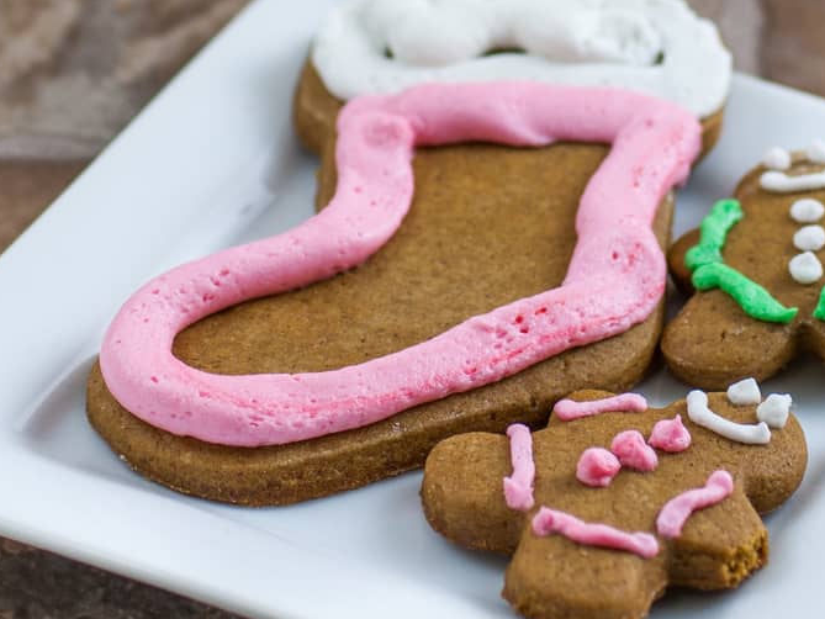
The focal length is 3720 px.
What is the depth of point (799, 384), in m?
0.57
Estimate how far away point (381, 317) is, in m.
0.57
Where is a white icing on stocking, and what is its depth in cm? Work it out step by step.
Location: (524, 40)
Edge pixels: (318, 36), (725, 47)
Size in pixels = sqrt((725 - 318)^2 + (47 - 36)^2) = 407 px
Actual size: about 6.7 cm
Depth = focal length * actual size / size in pixels = 3720 * 6.7 / 407 = 61.2 cm
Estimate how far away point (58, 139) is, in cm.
64.7
